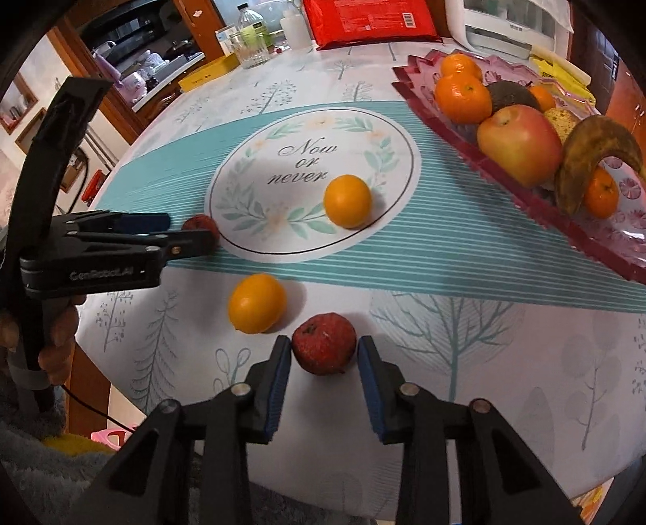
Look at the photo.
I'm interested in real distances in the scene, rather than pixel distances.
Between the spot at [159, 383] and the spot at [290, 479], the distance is 0.123 metres.
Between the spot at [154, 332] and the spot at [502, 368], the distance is 0.252 metres.
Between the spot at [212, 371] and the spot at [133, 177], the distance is 0.403 metres.
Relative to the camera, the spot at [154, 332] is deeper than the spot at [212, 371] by 0.025 metres.
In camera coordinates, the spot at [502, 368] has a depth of 0.106 metres.
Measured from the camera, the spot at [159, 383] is 0.150 metres away.
